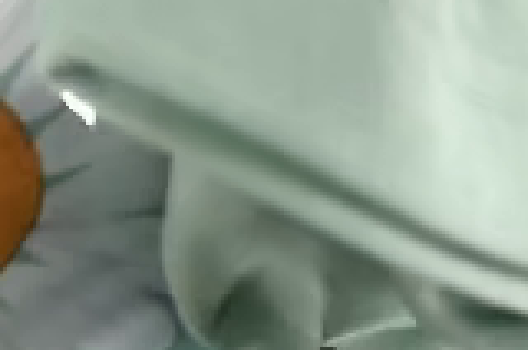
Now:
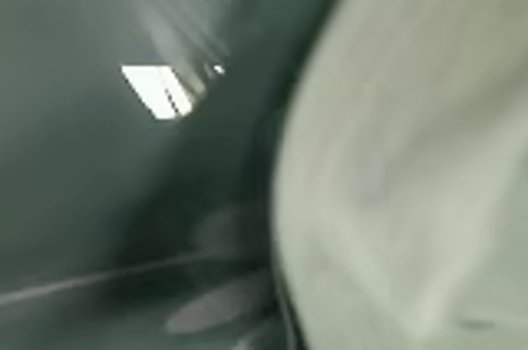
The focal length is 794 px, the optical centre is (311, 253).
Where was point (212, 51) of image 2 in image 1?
out of view
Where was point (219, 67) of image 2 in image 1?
out of view
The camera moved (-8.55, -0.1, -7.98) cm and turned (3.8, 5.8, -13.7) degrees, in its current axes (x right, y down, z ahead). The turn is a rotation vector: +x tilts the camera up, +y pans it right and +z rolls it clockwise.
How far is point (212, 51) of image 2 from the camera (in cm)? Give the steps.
Same point in image 1: out of view, so can't triangulate
Depth ≈ 10.6 cm
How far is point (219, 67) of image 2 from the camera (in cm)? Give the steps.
Same point in image 1: out of view, so can't triangulate
Depth ≈ 10.9 cm
